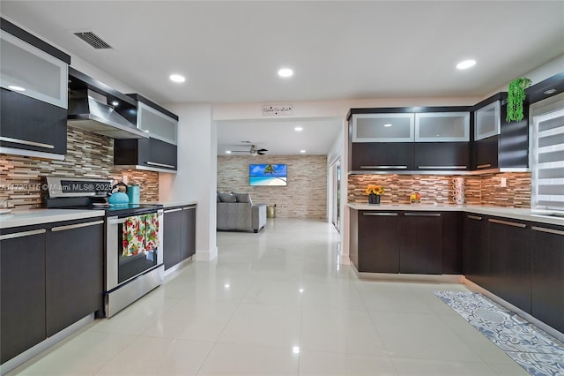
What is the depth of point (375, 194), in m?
3.574
